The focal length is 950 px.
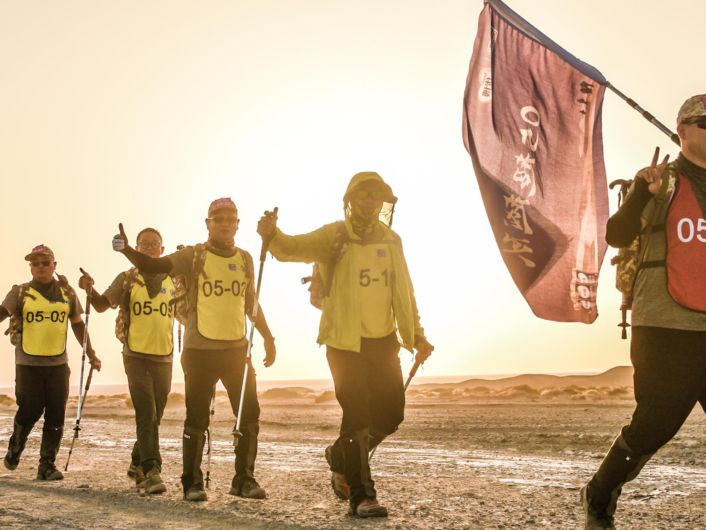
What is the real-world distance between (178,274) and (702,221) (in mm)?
4742

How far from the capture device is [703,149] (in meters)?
5.50

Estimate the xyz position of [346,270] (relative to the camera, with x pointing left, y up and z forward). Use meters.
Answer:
(0.05, -0.04, 7.25)

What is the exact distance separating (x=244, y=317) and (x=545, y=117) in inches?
128

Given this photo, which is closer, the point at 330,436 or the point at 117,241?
the point at 117,241

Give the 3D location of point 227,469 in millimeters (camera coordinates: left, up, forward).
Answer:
(1467, -2381, 11149)

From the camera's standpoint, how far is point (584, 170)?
25.4 feet

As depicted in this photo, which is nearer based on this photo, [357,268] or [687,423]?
[357,268]

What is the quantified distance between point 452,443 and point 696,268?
33.8 feet

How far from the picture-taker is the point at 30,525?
6.66 meters

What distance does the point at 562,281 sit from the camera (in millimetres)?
7348

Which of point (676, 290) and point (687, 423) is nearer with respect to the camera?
point (676, 290)

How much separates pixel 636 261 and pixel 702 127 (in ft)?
2.86

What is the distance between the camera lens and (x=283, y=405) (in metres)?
39.3

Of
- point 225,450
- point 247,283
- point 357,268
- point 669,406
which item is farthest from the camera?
point 225,450

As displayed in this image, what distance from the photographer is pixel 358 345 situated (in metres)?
7.12

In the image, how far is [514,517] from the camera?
22.2ft

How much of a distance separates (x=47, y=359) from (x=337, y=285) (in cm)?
497

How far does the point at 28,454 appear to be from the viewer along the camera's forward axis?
45.8 ft

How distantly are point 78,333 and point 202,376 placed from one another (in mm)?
3306

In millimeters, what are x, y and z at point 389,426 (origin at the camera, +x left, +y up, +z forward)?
(-279, -1248, 7369)

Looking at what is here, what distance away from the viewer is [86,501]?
8.15 metres

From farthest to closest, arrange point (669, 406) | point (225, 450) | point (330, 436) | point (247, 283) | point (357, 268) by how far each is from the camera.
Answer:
1. point (330, 436)
2. point (225, 450)
3. point (247, 283)
4. point (357, 268)
5. point (669, 406)
